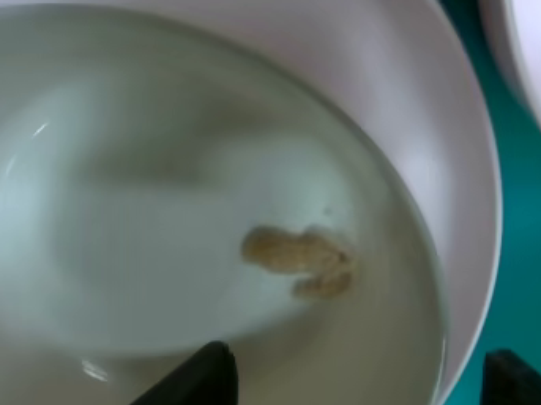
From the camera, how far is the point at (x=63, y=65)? about 127 mm
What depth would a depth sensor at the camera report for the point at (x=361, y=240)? about 134 mm
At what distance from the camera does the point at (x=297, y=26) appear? about 121 mm
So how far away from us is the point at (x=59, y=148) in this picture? about 134 mm
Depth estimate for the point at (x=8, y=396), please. about 141 mm
